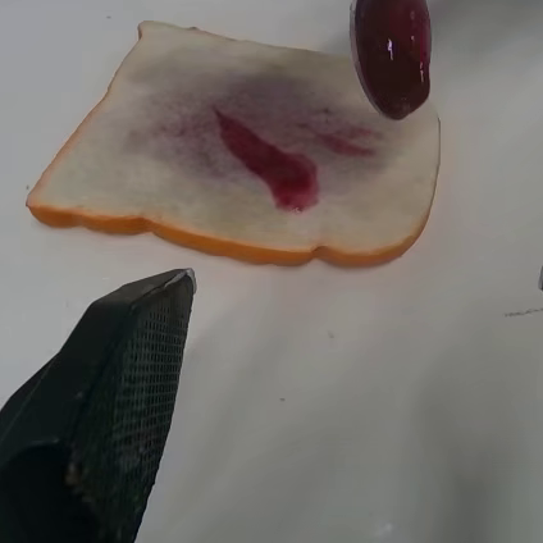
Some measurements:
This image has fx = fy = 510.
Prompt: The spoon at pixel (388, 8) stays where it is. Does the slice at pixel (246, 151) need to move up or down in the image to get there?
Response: up

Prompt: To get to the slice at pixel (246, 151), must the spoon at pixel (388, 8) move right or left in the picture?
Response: left

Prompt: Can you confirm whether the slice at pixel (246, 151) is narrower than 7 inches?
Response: yes

